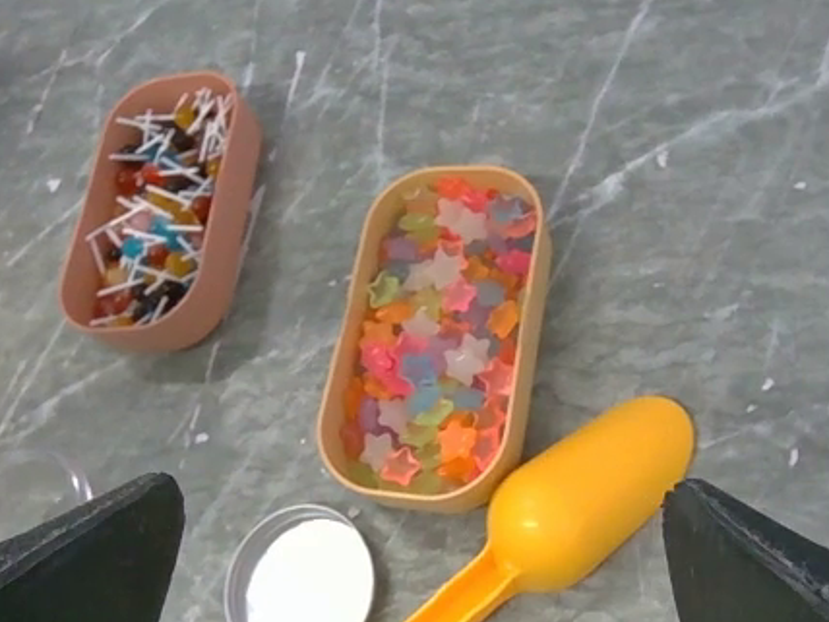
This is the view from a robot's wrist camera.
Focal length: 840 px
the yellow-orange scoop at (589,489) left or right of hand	Right.
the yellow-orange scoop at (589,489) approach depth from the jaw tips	13 cm.
